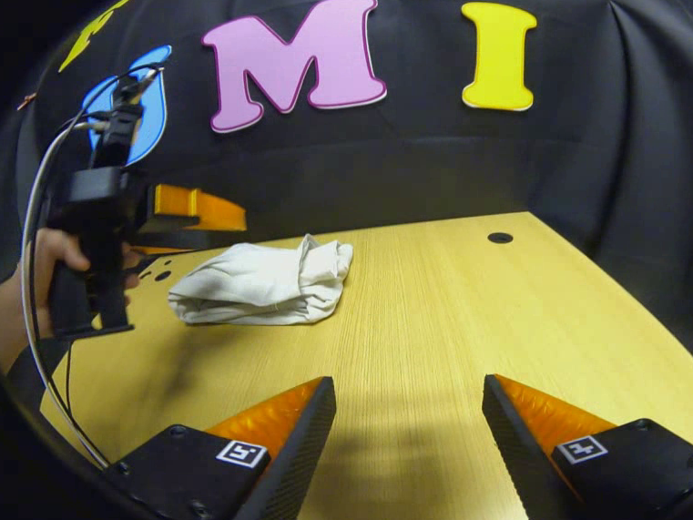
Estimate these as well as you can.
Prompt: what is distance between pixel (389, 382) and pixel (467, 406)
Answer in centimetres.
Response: About 9.5cm

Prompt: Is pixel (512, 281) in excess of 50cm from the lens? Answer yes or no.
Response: No

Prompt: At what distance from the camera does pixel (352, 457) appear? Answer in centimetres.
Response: About 22.2cm

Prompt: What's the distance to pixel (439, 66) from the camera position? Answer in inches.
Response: About 17.5in

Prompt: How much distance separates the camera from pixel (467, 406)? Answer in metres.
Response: About 0.248m

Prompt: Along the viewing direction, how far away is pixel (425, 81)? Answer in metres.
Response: About 0.468m

